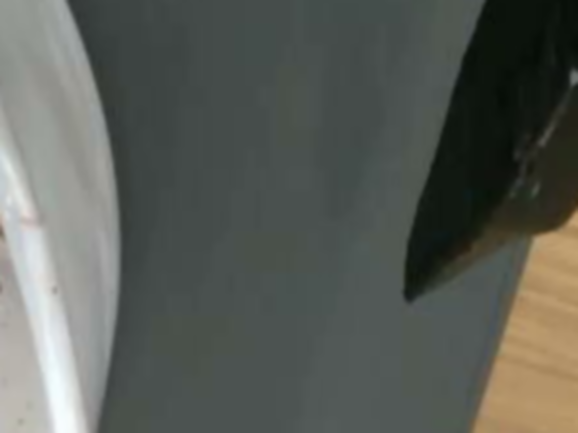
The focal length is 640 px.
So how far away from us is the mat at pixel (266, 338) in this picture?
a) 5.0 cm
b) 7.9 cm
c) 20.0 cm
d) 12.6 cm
c) 20.0 cm
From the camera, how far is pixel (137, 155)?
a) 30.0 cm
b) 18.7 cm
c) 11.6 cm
b) 18.7 cm
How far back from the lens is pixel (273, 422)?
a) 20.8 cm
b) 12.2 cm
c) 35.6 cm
a) 20.8 cm
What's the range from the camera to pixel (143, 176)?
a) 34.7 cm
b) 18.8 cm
b) 18.8 cm
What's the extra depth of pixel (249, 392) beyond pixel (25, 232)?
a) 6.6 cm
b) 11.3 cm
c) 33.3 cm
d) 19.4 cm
b) 11.3 cm
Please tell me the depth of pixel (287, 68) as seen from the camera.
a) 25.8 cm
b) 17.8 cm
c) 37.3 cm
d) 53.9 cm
b) 17.8 cm
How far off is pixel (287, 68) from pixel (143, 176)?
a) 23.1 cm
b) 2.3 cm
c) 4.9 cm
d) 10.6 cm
c) 4.9 cm
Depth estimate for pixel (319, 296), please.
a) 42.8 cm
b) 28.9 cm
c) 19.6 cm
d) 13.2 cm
c) 19.6 cm
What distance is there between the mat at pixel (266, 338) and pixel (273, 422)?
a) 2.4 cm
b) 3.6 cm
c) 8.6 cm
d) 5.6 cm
a) 2.4 cm
